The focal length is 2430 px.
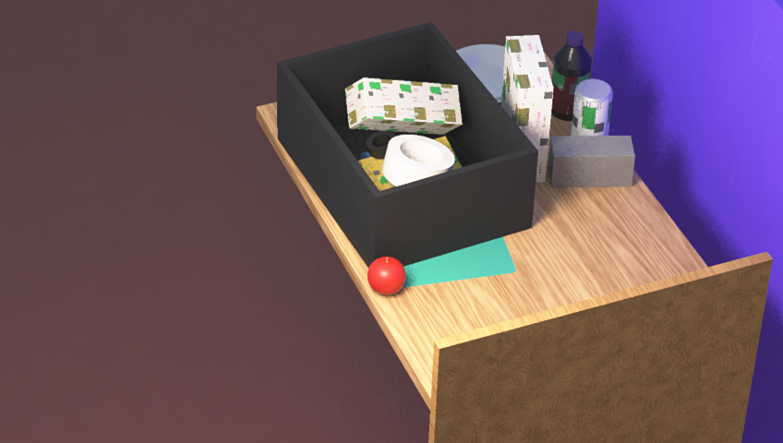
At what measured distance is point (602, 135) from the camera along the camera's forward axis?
14.098ft

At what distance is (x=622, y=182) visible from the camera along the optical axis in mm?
4244

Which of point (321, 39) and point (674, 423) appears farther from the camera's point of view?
point (321, 39)

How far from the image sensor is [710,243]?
4.373m

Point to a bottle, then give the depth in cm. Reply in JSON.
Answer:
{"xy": [569, 75], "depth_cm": 432.3}

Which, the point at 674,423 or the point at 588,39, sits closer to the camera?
the point at 674,423

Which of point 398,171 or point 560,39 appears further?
point 560,39

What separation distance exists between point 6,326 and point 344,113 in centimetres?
123.2

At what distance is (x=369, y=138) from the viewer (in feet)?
13.678

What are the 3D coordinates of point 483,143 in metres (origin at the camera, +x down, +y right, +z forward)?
(-0.136, 0.160, 4.221)

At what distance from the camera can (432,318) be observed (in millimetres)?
3981

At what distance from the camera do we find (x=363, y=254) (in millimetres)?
4075

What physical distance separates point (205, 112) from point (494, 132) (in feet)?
5.809

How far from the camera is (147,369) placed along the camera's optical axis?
16.872 feet

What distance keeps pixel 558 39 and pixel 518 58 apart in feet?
6.307

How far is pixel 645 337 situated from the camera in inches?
153.12

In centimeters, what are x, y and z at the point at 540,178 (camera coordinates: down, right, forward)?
(-7.5, 26.1, 424.9)

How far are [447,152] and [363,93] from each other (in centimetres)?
17.4
